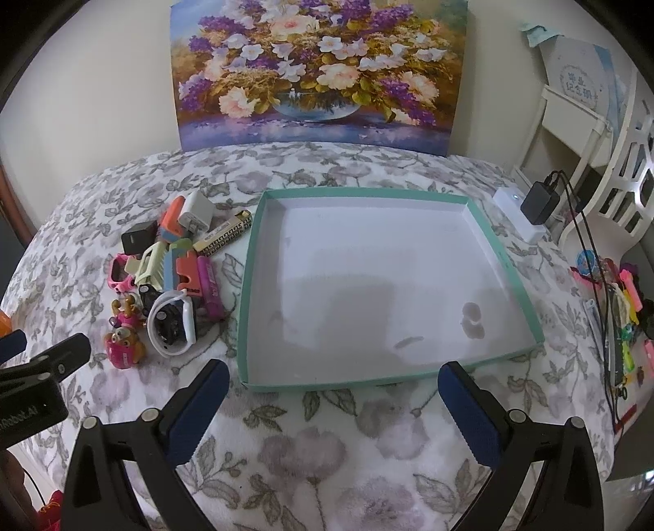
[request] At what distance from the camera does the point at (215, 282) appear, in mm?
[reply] 242 millimeters.
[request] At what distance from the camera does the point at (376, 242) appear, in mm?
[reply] 288 millimeters.
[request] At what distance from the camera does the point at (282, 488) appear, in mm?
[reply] 146 millimeters.
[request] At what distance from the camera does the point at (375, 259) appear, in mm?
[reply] 273 millimeters.
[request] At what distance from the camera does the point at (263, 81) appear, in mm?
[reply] 351 millimeters.
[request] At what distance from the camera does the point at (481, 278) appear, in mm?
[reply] 267 millimeters.
